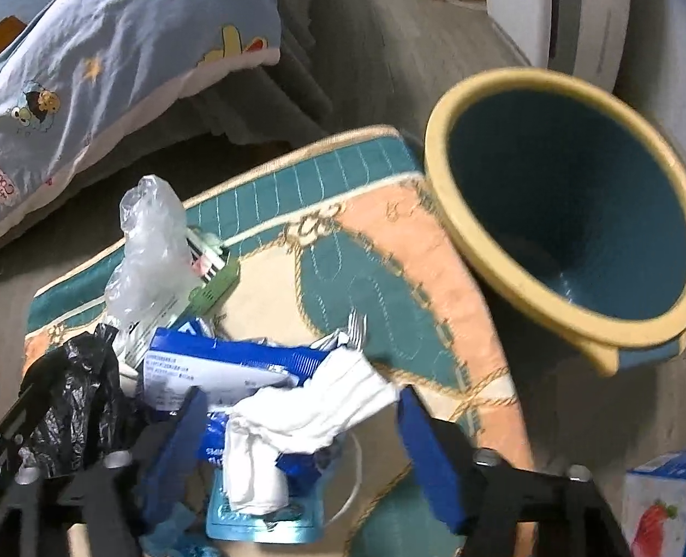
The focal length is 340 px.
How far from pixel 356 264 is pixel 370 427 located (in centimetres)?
10.7

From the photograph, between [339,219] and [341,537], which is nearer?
[341,537]

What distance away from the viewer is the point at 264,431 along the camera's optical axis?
131mm

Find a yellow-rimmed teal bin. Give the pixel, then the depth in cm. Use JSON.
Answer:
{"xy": [574, 215], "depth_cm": 34.1}

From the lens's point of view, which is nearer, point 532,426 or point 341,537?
point 341,537

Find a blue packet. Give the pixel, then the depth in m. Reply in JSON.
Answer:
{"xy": [225, 362], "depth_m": 0.159}

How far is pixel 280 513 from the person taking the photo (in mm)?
134

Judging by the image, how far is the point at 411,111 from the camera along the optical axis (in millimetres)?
618

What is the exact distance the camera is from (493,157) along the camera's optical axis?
1.002 feet

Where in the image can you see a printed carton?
[678,531]

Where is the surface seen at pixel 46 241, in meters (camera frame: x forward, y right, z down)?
(0.782, -0.963, -0.152)

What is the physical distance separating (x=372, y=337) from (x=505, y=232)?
31.6 centimetres

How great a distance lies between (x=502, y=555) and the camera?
0.04 metres

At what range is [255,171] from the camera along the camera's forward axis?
0.953 feet

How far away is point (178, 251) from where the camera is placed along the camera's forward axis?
21.9 centimetres

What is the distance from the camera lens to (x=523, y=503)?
0.06m

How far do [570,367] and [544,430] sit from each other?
91 millimetres

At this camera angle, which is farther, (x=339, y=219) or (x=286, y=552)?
(x=339, y=219)

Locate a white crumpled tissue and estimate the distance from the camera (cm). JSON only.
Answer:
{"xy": [307, 417], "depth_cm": 12.2}

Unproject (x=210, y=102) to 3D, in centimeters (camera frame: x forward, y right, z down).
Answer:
(40.7, -18.0, -25.7)
